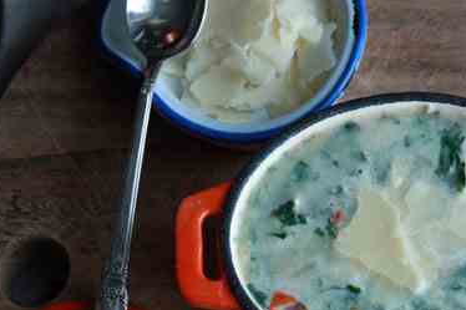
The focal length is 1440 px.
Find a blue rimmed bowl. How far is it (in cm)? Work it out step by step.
Position in the image: (170, 86)
Edges: (112, 59), (366, 19)
Span in pixels = √((366 - 112)² + (59 - 19)²) = 257 px
Physical span ≈ 9.7 cm
Distance = focal length · physical span / span in pixels = 1440 · 9.7 / 257 = 54.4 cm
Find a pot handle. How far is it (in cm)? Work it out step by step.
Position in the image: (196, 253)
Edges: (194, 194), (207, 309)
Span in pixels = √((207 - 194)² + (309 - 194)²) = 116 px
Physical span ≈ 3.9 cm
Distance = focal length · physical span / span in pixels = 1440 · 3.9 / 116 = 48.4 cm
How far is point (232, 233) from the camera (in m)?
0.49
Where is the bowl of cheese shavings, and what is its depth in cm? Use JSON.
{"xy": [261, 29], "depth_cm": 53.8}
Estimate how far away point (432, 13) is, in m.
0.57
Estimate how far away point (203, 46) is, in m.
0.55
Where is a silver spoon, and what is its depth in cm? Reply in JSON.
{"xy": [156, 39], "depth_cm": 54.8}
